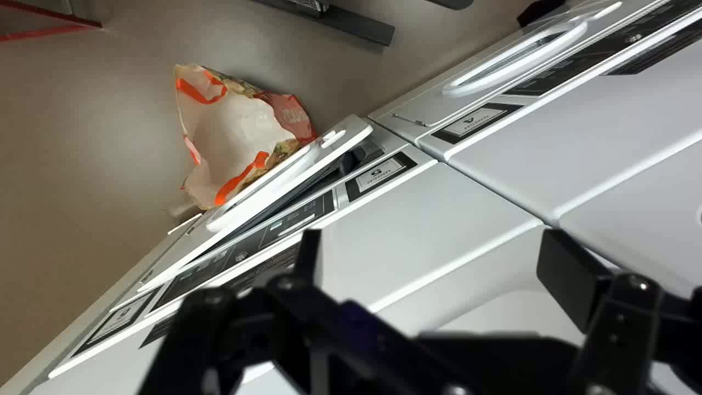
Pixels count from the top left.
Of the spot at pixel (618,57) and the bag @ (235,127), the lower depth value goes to the spot at pixel (618,57).
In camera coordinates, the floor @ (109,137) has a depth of 1.5 metres.
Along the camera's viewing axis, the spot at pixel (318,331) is 0.1 metres out.
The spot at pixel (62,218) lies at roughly 1.6 metres from the camera.
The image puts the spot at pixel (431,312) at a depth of 0.3 metres.
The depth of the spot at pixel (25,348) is 1.8 metres.
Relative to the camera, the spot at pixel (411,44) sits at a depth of 1.6 metres.
